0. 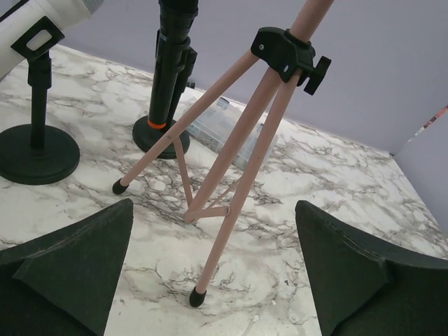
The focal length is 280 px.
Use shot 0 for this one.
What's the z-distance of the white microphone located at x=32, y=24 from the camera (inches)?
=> about 10.5 inches
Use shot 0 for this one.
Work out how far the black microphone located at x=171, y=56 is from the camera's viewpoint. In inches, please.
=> about 15.2 inches
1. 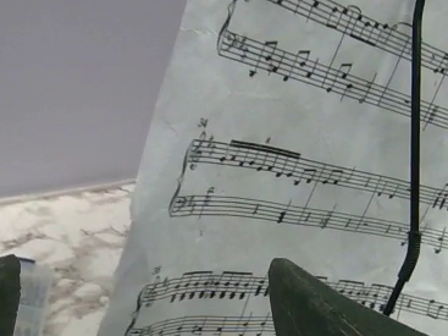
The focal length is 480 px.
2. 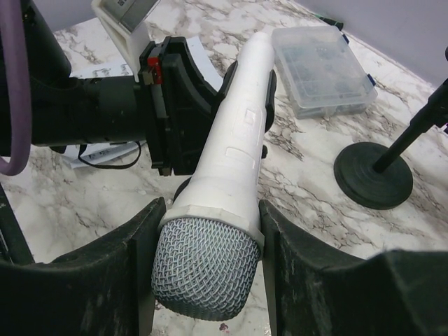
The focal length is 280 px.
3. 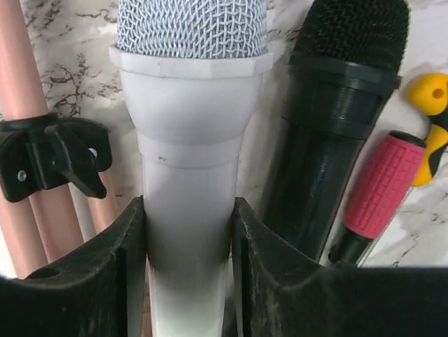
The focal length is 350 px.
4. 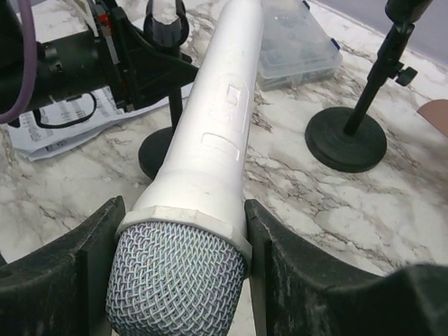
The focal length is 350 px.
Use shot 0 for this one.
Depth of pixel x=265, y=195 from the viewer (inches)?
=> about 22.2 inches
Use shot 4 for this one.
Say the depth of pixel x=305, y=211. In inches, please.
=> about 18.0 inches
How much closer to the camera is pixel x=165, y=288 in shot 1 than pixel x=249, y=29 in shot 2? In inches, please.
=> 16.8 inches
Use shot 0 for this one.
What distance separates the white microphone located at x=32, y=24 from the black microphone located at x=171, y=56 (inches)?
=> about 6.5 inches
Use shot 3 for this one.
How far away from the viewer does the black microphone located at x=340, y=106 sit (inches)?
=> about 5.5 inches
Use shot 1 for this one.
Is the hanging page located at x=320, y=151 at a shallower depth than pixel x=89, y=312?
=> yes
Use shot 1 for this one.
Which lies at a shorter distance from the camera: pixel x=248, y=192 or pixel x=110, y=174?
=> pixel x=248, y=192
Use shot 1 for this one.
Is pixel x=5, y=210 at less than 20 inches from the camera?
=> no
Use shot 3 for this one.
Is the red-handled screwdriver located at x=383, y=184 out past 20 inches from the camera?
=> no
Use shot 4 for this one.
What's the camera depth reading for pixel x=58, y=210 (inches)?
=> about 17.3 inches
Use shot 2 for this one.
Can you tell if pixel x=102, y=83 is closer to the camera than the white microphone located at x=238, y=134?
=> no
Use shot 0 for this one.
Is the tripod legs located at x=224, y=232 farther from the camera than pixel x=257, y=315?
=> no
